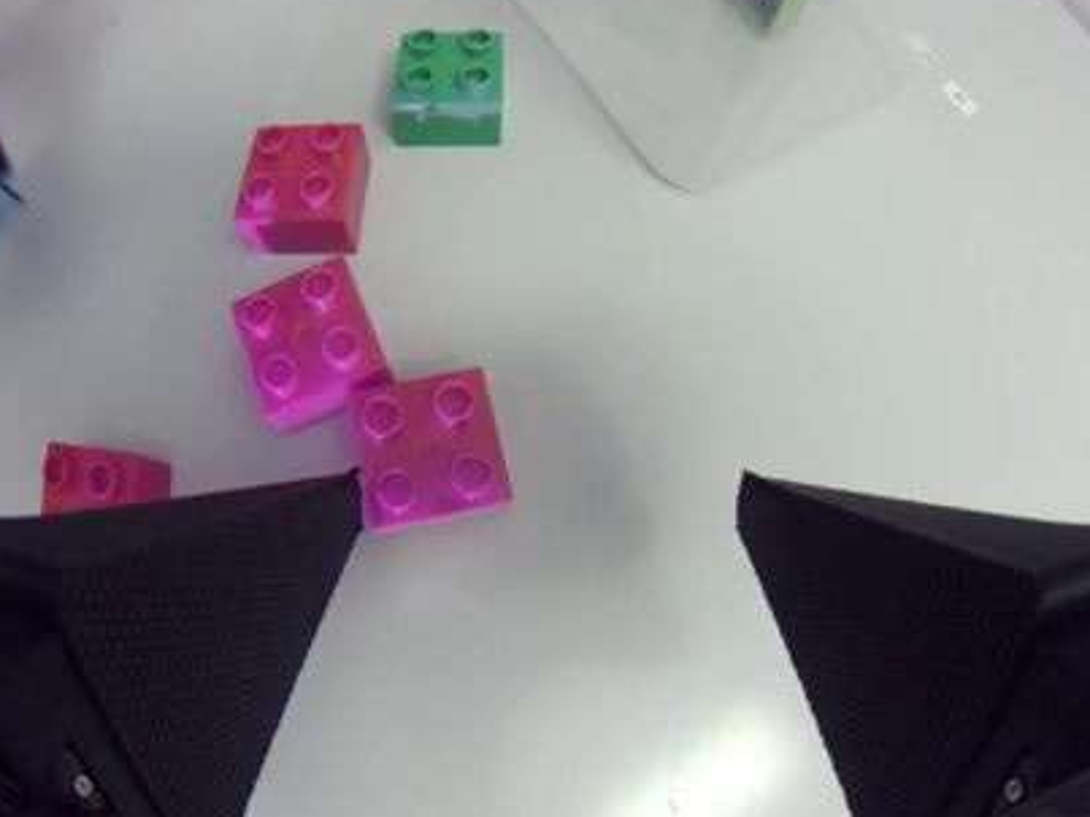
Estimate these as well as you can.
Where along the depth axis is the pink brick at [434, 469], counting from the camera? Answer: That's 0.128 m.
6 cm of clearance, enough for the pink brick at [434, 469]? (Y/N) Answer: Y
